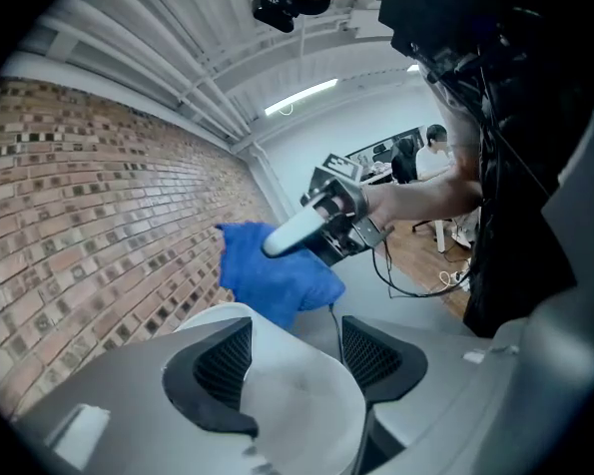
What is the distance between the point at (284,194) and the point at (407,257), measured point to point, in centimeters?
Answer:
It's about 263.8 cm.
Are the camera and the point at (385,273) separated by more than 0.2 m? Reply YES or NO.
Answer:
YES
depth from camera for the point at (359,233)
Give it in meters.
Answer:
Maybe 0.192 m.
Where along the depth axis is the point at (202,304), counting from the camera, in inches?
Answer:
It's about 26.2 in away.
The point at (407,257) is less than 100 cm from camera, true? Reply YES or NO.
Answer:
NO
